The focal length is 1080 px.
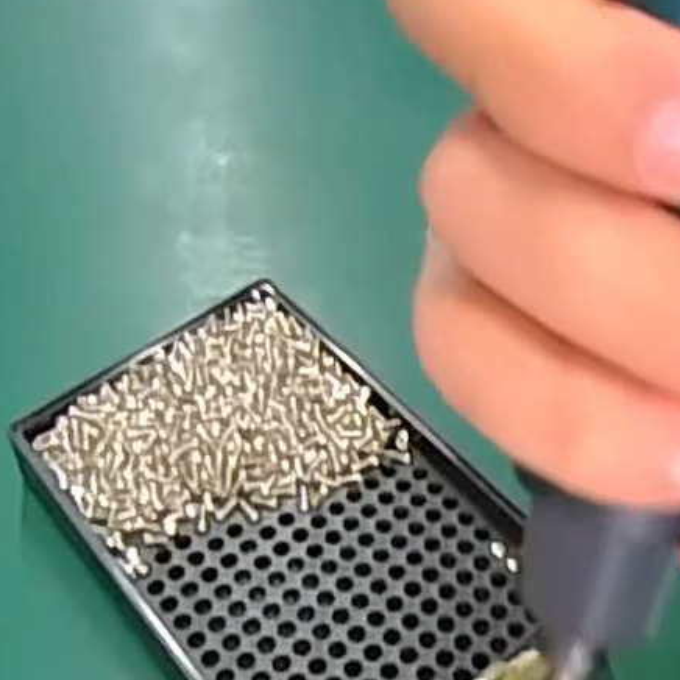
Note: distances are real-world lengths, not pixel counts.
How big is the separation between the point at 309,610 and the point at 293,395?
0.202 feet

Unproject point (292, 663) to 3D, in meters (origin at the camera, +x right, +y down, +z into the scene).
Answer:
(-0.011, 0.077, 0.264)

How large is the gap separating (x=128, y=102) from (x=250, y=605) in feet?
0.759

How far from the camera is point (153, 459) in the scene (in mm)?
297

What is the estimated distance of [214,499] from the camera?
291mm

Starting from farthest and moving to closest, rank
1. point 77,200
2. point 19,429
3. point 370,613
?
1. point 77,200
2. point 19,429
3. point 370,613

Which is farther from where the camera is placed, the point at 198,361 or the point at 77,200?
the point at 77,200

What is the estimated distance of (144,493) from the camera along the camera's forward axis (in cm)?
29.2

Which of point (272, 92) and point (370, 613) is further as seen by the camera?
point (272, 92)

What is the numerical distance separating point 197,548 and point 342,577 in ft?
0.126

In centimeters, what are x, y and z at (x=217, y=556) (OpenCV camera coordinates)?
(-3.1, 5.5, 28.3)

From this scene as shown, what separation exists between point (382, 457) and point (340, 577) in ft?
0.120

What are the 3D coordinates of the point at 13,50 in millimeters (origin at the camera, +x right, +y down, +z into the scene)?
(-135, -120, 443)

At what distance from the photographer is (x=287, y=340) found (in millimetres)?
318

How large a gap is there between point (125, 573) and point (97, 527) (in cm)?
1.5

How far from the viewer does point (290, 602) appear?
0.274 metres

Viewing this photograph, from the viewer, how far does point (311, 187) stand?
40.2 cm

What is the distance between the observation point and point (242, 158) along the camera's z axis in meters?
0.406

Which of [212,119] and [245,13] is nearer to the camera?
[212,119]

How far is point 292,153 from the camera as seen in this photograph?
1.362ft

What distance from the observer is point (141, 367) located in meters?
0.313

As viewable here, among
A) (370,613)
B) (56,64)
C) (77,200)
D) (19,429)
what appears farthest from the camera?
(56,64)

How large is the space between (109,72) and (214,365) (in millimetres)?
182
